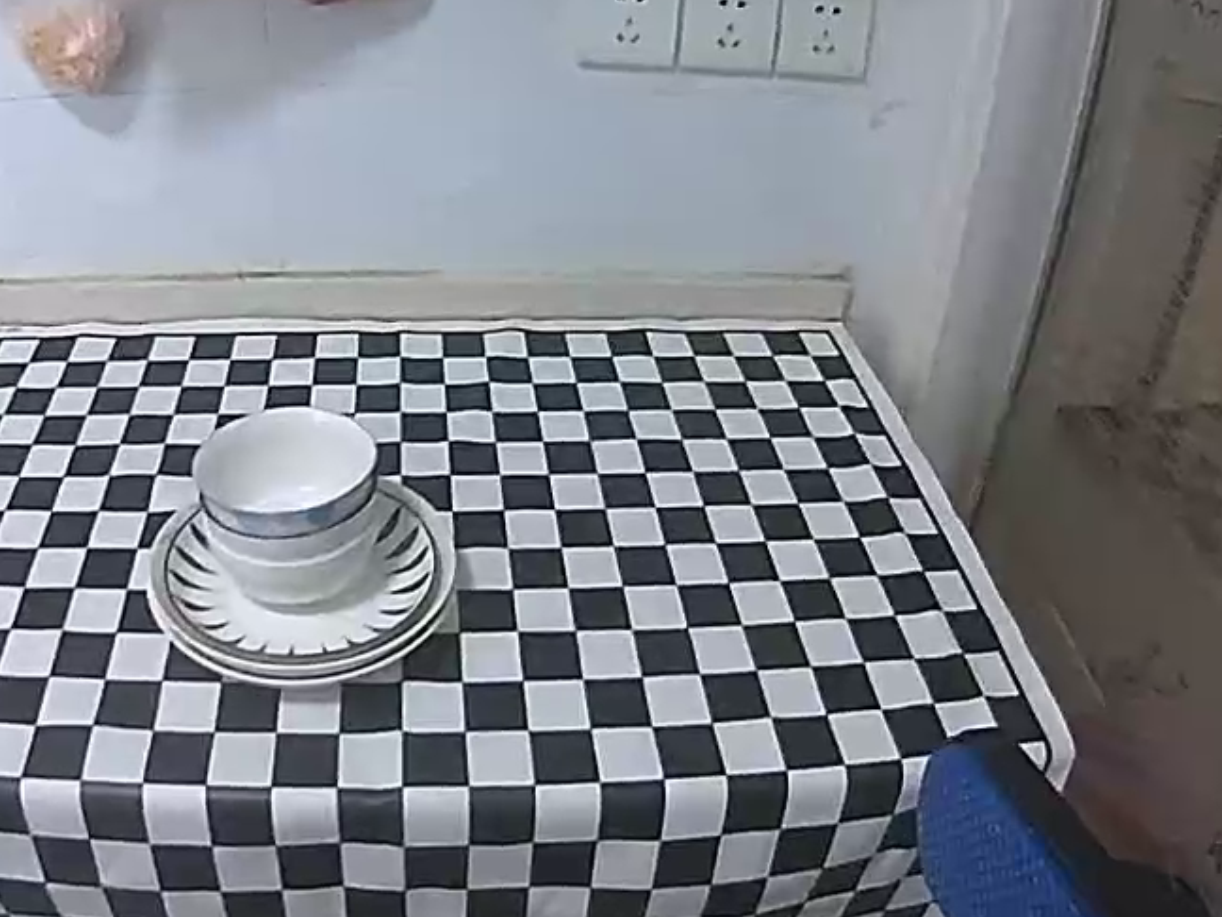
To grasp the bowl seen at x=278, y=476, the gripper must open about 115 mm.
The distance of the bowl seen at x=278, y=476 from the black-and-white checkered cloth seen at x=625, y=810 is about 293 mm.
